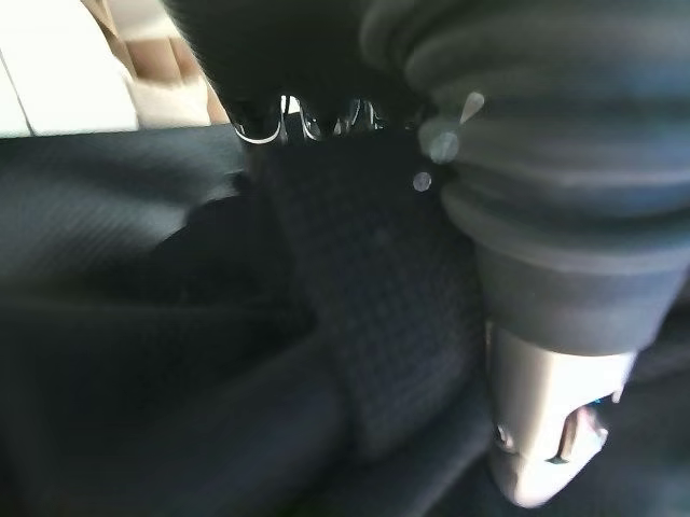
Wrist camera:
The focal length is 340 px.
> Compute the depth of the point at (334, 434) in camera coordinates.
5.4 cm
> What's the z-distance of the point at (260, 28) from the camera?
6.4 cm
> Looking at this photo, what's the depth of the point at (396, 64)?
6.4 cm
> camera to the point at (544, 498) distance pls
7.3 cm
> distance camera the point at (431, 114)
6.1 cm
